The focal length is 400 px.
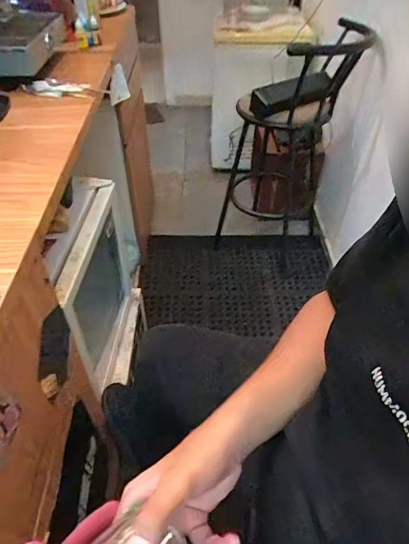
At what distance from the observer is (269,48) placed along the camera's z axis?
208.9 centimetres

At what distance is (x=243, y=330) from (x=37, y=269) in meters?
1.129

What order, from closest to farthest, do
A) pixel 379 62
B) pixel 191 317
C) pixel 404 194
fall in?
pixel 379 62 → pixel 404 194 → pixel 191 317

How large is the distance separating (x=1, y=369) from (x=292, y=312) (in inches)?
53.50

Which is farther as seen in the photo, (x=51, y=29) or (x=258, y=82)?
(x=258, y=82)

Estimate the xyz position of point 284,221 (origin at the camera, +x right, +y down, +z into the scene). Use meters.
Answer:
(0.389, -0.246, 1.955)

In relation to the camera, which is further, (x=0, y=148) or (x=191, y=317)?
(x=191, y=317)

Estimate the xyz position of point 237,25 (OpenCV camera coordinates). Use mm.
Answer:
(157, -1184, 1925)

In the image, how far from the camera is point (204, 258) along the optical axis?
75.40 inches

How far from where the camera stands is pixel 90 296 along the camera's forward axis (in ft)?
5.725

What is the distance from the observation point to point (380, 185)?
146.3 centimetres

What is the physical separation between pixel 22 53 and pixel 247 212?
1161 mm

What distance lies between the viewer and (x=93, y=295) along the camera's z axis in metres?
1.762

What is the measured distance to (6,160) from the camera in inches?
30.81

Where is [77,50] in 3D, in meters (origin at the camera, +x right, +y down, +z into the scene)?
(-0.385, -0.673, 1.216)

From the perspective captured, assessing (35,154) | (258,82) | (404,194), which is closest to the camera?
(35,154)

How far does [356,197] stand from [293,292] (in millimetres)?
482

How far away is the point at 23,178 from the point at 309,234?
4.977 ft

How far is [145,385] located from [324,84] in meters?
1.145

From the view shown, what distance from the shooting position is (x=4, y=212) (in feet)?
2.187

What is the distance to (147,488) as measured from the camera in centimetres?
33.1

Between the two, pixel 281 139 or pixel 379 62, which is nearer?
pixel 379 62

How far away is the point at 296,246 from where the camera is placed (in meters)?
1.928
